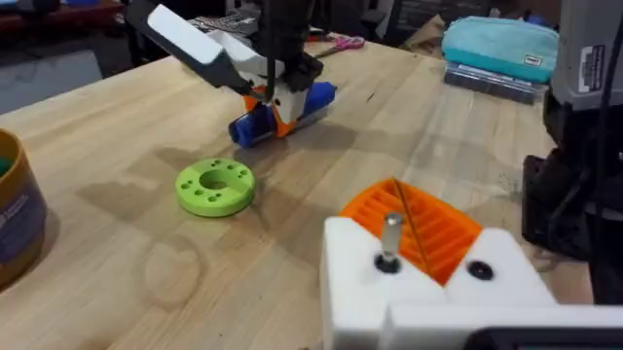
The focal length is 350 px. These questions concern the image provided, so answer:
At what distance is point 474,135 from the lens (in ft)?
1.957

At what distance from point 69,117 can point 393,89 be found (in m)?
0.567

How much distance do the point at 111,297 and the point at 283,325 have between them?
0.149m

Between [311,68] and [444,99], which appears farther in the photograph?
[444,99]

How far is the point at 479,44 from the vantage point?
0.749m

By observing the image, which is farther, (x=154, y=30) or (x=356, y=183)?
(x=356, y=183)

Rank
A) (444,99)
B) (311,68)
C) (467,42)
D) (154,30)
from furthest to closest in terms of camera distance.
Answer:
(467,42), (444,99), (311,68), (154,30)

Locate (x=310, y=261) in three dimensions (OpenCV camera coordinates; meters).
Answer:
(0.001, 0.083, 0.355)

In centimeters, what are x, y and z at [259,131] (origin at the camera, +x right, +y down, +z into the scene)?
(-6.8, -6.5, 49.1)

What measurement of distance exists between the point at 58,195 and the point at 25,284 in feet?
0.386

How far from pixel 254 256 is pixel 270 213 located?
0.207ft

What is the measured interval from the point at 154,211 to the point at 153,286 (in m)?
0.099

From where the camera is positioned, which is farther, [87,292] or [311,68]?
[311,68]

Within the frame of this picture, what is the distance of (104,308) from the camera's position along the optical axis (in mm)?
294

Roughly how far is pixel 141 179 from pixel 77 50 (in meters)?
1.279

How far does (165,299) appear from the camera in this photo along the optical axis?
306 mm

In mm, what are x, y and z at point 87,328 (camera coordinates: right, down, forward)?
(-175, 119, 280)

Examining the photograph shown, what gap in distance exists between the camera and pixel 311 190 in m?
0.442

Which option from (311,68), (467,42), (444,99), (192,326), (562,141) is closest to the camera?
(192,326)

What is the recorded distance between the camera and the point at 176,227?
37.2 centimetres

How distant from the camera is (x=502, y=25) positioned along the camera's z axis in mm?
741

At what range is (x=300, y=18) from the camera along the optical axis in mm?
386

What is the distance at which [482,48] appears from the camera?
2.454ft
